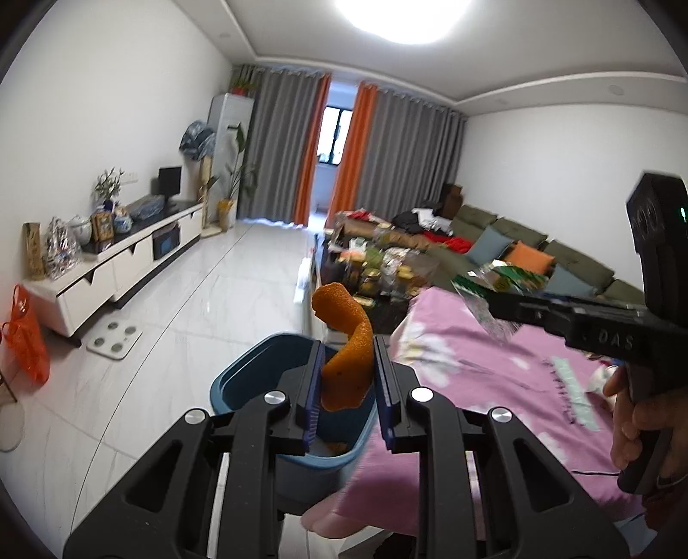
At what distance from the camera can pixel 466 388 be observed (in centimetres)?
28.0

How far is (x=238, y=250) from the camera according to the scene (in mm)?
2386

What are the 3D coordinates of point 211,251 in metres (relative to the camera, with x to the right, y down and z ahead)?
(-1.229, -0.253, 2.228)

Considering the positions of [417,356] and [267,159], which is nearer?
[417,356]

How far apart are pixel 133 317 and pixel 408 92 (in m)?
3.73

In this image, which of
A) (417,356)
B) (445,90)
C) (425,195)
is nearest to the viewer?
(417,356)

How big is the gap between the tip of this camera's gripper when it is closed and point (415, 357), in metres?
0.23

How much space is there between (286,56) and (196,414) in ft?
11.67

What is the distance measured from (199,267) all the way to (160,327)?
0.82 m

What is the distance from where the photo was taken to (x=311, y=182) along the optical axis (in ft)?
10.63

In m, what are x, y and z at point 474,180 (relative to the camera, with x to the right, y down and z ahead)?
(1.702, -1.276, 2.961)

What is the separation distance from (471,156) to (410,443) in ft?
12.67

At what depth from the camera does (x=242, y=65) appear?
2.38 meters

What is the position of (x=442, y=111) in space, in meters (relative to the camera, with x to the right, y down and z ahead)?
(1.395, -2.358, 2.979)

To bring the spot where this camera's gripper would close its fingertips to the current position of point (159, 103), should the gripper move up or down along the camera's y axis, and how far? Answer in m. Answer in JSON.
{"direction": "up", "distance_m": 1.402}

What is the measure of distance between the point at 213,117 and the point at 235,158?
60.4cm

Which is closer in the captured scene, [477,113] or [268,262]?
[268,262]

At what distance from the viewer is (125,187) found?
4.198 ft

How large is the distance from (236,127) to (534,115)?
10.975 ft

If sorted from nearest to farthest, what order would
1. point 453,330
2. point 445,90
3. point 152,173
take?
point 453,330 < point 152,173 < point 445,90

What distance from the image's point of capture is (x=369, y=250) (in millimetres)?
1416

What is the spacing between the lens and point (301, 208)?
3.36 meters

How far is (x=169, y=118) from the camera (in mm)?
1562

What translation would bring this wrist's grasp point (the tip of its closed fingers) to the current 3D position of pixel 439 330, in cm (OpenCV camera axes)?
(15.5, 4.8, 27.2)

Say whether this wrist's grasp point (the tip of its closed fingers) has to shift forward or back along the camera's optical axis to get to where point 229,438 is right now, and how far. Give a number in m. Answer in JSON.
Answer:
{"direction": "back", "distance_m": 0.068}

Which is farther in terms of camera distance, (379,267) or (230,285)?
(230,285)

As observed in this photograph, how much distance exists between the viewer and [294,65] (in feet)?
7.94
